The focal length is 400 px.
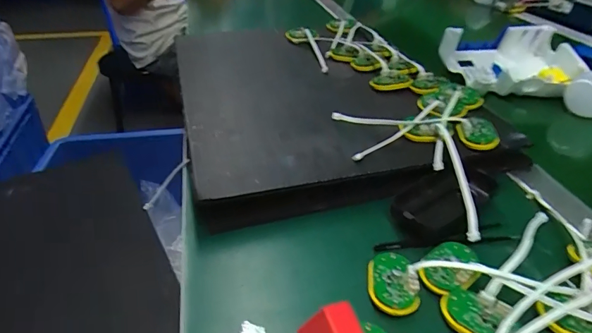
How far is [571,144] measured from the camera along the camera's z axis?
55.9cm

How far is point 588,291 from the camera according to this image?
28.2 cm

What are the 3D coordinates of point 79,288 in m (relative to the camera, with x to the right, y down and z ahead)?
(-0.327, 0.185, 0.603)

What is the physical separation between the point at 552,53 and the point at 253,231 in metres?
0.565

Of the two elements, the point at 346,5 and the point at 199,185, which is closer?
the point at 199,185

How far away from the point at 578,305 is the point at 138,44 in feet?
4.804

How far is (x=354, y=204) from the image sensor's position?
0.382m

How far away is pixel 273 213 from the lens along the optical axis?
1.219 ft

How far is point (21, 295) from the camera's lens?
588mm

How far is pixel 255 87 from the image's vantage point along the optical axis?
0.870 meters

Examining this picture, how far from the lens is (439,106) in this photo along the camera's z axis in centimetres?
44.0

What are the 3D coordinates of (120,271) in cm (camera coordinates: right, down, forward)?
(-26.7, 16.1, 60.7)

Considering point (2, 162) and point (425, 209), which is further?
point (2, 162)

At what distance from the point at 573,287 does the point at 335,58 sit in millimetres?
413

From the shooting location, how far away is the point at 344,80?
0.539 m

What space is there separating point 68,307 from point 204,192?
0.407 metres

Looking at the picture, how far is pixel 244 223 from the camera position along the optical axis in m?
0.369

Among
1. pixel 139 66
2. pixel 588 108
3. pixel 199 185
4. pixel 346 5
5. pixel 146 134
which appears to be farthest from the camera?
pixel 346 5

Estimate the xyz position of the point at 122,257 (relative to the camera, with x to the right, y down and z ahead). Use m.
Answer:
(-0.262, 0.138, 0.600)

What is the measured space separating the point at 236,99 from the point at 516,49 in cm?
61.8

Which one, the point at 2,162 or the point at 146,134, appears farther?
the point at 2,162

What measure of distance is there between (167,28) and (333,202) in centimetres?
111.3

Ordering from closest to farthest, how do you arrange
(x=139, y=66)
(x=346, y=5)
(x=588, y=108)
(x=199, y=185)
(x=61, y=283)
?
1. (x=199, y=185)
2. (x=588, y=108)
3. (x=61, y=283)
4. (x=139, y=66)
5. (x=346, y=5)
